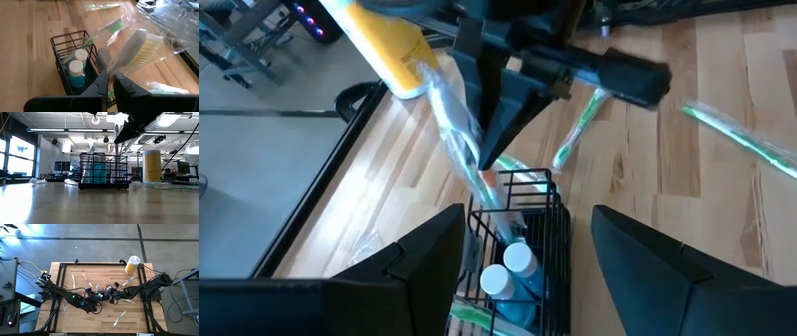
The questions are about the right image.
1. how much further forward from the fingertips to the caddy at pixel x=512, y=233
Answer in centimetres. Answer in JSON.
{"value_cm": 16.0}
